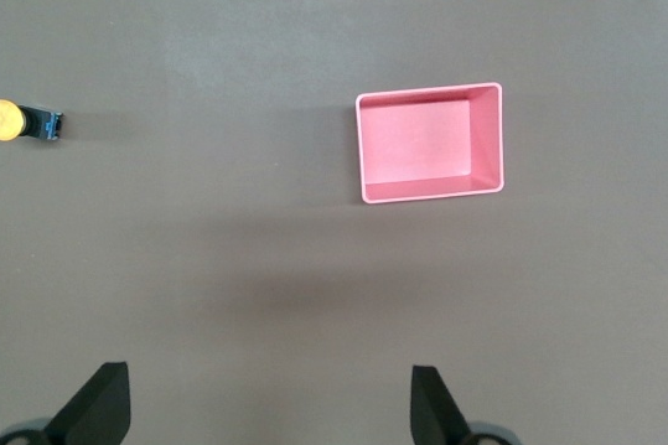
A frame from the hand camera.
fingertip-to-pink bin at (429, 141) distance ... 0.431 m
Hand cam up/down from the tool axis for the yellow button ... up
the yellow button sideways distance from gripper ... left: 0.281 m
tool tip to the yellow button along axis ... 0.313 m
